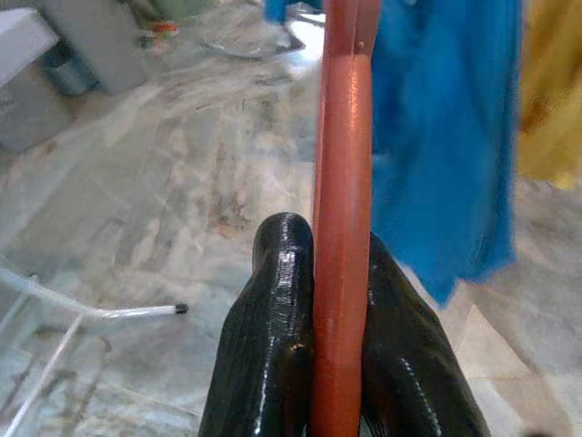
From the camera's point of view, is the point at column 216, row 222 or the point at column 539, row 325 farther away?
the point at column 216, row 222
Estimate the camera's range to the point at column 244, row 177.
roughly 123 cm
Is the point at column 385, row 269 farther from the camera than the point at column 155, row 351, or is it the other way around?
the point at column 155, row 351
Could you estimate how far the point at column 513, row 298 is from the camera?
roughly 83 cm
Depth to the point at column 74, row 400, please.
roughly 90 cm
